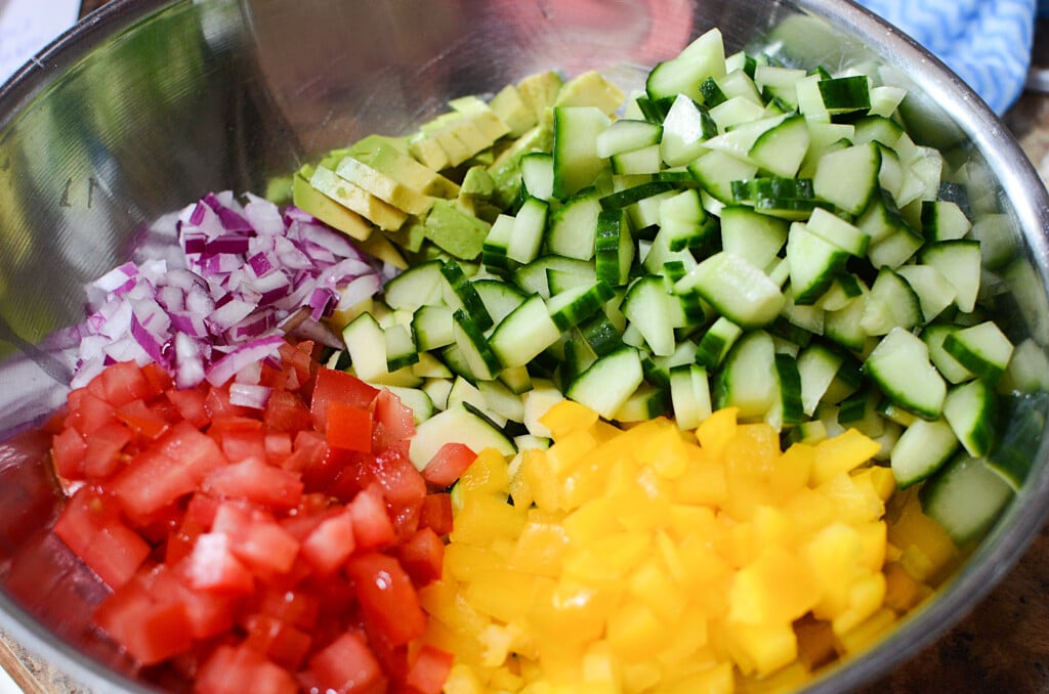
> In the real world, how long is the sliced avocado near x=384, y=186 in millimeters? Return JSON.
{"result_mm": 28}
> Estimate the distance between the camera and the diced tomato near x=167, y=470. In millimeters, please. Return JSON.
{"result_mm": 252}
> Give me the longest visible dimension of the diced tomato near x=167, y=470. In millimeters, please. Return JSON.
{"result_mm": 25}
